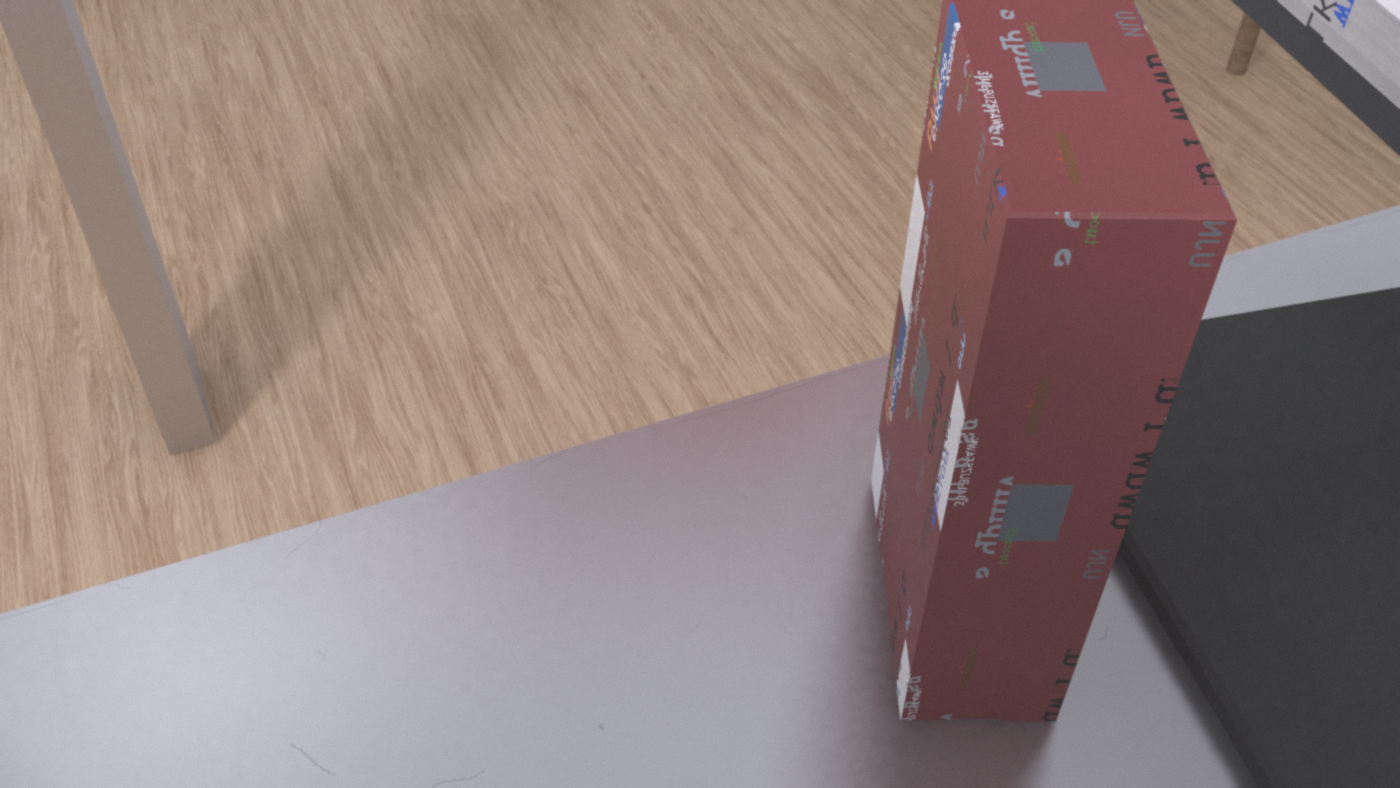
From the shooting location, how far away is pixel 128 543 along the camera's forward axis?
1.282 metres

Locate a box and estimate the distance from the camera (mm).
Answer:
(1033,344), 257 mm

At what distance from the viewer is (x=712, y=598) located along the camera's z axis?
1.240 feet

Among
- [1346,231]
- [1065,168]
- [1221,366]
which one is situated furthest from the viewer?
[1346,231]

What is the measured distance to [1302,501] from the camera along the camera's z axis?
39.3cm

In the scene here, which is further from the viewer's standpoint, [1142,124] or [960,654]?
[960,654]

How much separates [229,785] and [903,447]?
7.53 inches

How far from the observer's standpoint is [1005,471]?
282 mm

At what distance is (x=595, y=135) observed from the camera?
1.791 m

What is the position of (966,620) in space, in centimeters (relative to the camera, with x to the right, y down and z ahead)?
(6.4, 5.4, 31.9)

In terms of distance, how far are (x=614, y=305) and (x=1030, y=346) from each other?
129.7cm

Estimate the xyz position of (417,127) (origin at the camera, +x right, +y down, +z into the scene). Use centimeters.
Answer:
(-38.1, -35.9, 180.0)

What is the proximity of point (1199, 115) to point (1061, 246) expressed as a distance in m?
1.755

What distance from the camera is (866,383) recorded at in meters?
0.442

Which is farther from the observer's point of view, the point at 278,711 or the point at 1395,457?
the point at 1395,457

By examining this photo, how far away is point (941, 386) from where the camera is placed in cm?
29.6

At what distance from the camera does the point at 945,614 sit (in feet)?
1.041

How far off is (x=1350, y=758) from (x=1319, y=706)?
0.015m
